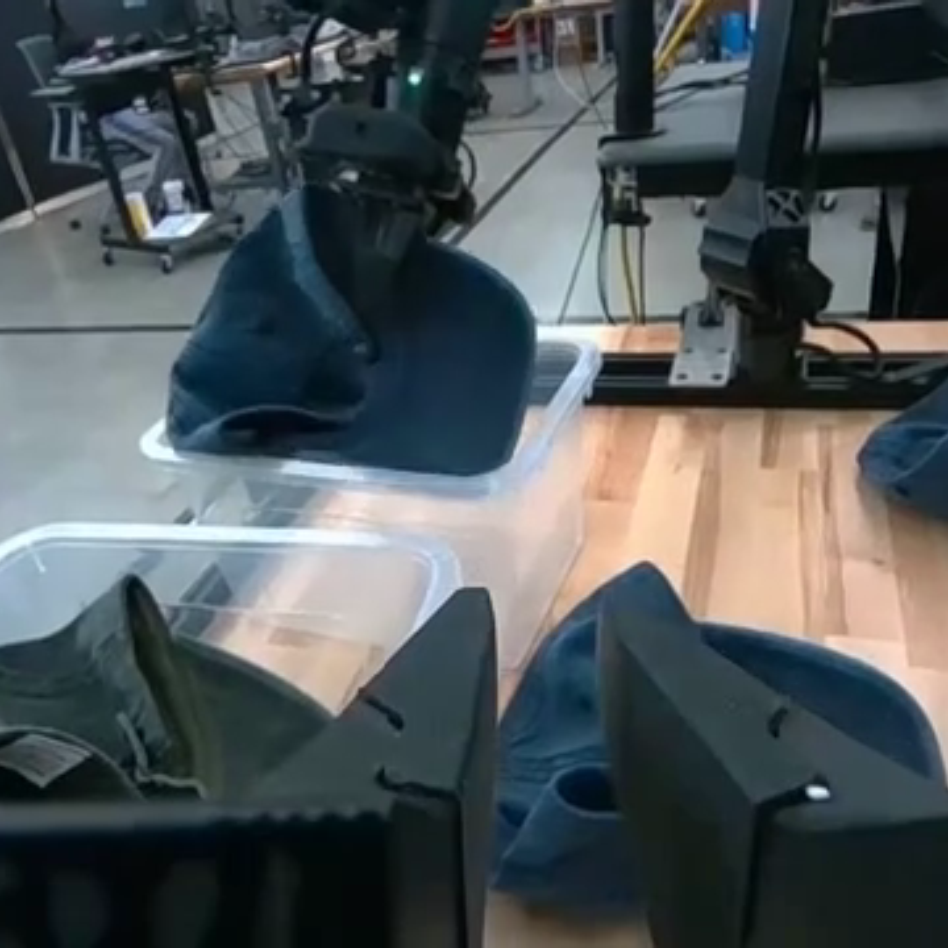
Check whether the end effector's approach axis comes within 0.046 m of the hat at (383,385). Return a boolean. false
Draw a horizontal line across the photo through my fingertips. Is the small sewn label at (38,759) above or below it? In the photo, the small sewn label at (38,759) is below the fingertips.
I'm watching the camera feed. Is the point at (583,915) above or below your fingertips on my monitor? The point at (583,915) appears below the fingertips in the image.
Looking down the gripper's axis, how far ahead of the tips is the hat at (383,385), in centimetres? Still 39.5 cm.
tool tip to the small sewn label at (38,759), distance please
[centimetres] 25.9 cm.
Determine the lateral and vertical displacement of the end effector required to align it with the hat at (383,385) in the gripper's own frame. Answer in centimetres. You'd move 6.6 cm to the left and 6.3 cm down.
